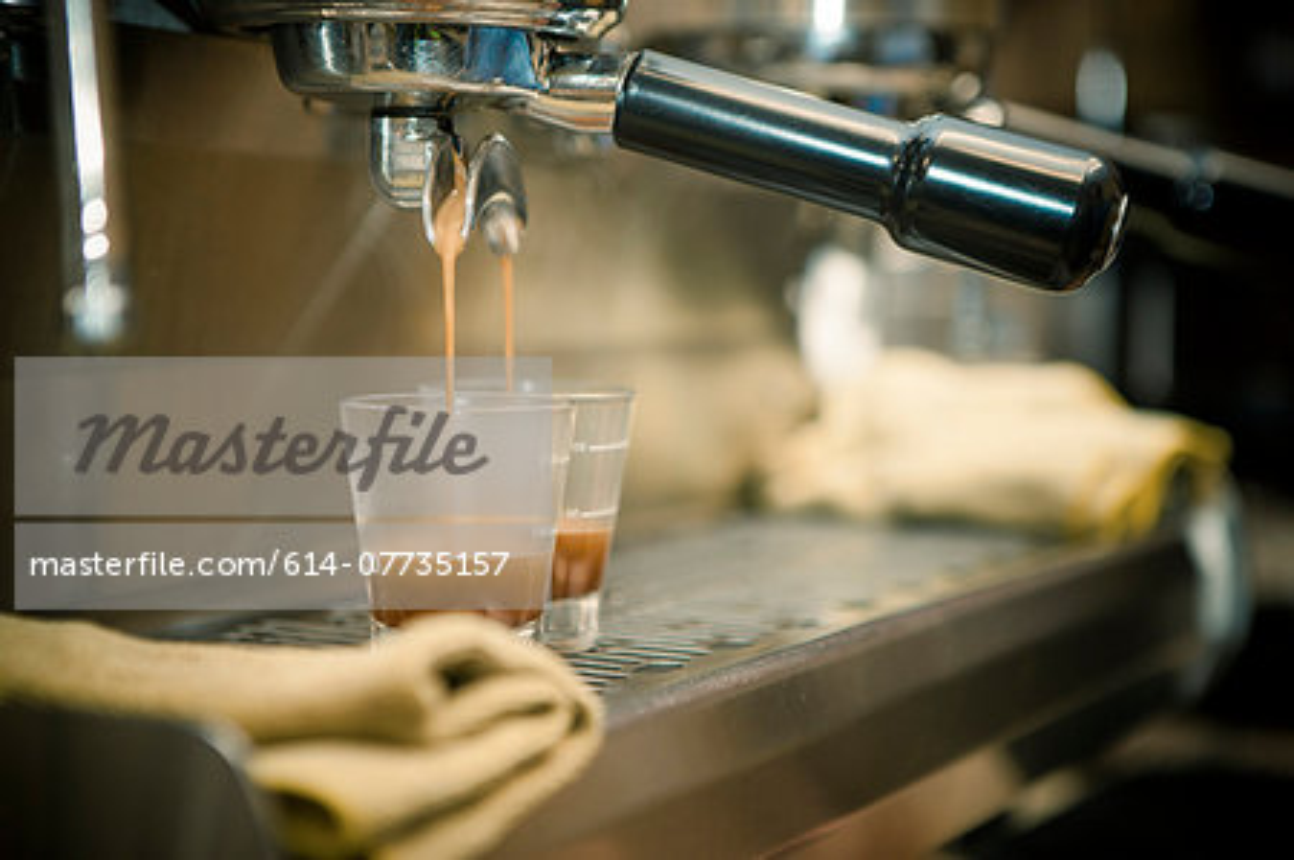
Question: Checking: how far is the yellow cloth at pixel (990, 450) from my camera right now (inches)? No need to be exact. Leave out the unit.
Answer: 42

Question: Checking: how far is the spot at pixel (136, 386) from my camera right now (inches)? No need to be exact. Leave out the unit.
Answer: 32

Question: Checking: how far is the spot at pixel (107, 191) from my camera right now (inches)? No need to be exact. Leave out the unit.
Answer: 31

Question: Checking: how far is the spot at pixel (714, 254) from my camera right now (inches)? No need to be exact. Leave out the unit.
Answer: 44

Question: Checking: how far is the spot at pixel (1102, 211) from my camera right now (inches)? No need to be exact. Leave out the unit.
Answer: 27

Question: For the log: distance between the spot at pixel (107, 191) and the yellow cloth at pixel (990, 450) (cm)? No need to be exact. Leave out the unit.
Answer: 45

